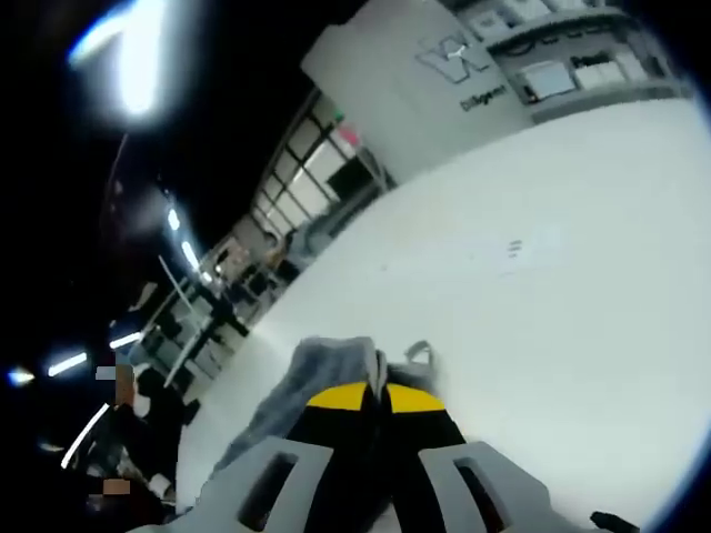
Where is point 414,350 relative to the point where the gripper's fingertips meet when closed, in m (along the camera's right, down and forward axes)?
(0.023, 0.003, 0.052)

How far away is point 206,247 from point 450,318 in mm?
6407

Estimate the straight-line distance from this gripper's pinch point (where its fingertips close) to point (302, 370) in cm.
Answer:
7.7

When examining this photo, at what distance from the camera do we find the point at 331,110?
2.899 m

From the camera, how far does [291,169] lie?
13.647 ft

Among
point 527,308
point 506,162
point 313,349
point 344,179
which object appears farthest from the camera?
point 344,179

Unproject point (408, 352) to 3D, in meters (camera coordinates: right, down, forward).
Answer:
(0.030, 0.061, 0.183)

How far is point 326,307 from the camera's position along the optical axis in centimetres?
39.4

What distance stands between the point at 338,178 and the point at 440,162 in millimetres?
1850

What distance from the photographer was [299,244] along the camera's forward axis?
7.837 ft

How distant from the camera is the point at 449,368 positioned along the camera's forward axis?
0.146m

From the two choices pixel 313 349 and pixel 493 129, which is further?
pixel 493 129

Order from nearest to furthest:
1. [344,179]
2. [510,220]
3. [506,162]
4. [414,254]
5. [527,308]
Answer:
[527,308] < [510,220] < [414,254] < [506,162] < [344,179]

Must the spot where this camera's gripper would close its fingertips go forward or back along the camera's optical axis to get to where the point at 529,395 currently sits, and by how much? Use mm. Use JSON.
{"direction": "back", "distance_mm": 35}

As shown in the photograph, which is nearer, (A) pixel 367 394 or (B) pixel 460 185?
(A) pixel 367 394

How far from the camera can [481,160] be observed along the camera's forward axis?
1.602ft

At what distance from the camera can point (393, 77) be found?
68.18 inches

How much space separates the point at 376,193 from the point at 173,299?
632.4cm

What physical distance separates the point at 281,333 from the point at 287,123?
162.84 inches

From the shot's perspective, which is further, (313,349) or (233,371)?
(233,371)

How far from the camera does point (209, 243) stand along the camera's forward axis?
493.3 cm

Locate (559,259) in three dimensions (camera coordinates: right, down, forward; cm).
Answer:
(14.7, -1.4, 14.1)

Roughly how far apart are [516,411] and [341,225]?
2.266m

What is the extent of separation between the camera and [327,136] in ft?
10.728

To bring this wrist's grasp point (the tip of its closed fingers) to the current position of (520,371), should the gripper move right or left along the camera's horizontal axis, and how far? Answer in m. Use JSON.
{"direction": "right", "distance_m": 0.074}

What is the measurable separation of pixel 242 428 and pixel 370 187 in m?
2.591

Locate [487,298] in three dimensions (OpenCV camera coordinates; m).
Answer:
(0.092, 0.017, 0.171)
